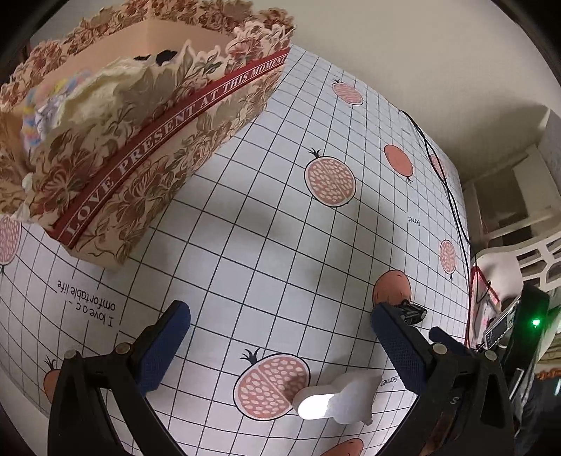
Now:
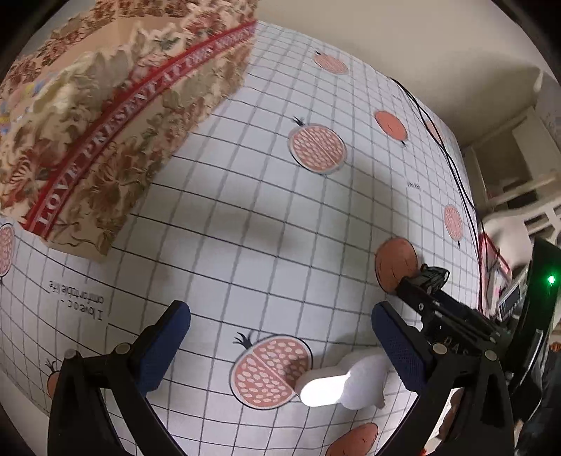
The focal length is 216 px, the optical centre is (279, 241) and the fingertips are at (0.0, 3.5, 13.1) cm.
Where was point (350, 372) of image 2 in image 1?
[343, 390]
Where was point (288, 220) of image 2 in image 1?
[299, 249]
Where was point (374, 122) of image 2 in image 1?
[383, 156]
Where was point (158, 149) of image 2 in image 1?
[184, 168]
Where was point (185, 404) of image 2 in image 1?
[188, 411]
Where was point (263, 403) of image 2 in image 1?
[262, 414]
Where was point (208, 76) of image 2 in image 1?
[240, 101]
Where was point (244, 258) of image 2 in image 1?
[257, 281]
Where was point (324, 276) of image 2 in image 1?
[327, 303]
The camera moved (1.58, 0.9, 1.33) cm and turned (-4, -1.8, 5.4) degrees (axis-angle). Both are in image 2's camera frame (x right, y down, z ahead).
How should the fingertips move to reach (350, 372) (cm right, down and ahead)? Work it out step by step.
In image 1: (343, 390)
Lens distortion: too large to triangulate
Estimated depth ~ 13.8 cm
Right of the camera ~ 5.5 cm
Down from the camera ~ 10.2 cm
From the fingertips = (right, down, depth) - fingertips = (5.5, 10.2, 13.8) - (0.0, 3.5, 13.1) = (5.5, 6.7, 0.7) cm
Between the fingers? no
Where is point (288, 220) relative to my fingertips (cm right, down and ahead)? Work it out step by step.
In image 1: (299, 249)
Lens distortion: small
Without the rotation = (299, 249) rotated by (4, 1.8, -5.4) degrees = (306, 232)
Disparity in x = 306 - 288 = 18 px
Pixels from centre = 306 - 279 = 27 px
Depth = (focal length * move right - pixels from centre * move ahead) / disparity = (216 * 1.58 - 27 * 1.33) / 18 = (341.28 - 35.91) / 18 = 305.37 / 18 = 17.0 cm
Right of the camera = (x - centre x) * depth / focal length = (288 - 279) * 17.0 / 216 = 0.7 cm
Down from the camera = (y - centre y) * depth / focal length = (220 - 241) * 17.0 / 216 = -1.7 cm
From the fingertips = (right, down, depth) - fingertips = (0.7, -1.7, 17.0) - (0.0, 3.5, 13.1) = (0.7, -5.2, 3.9) cm
Between the fingers? no
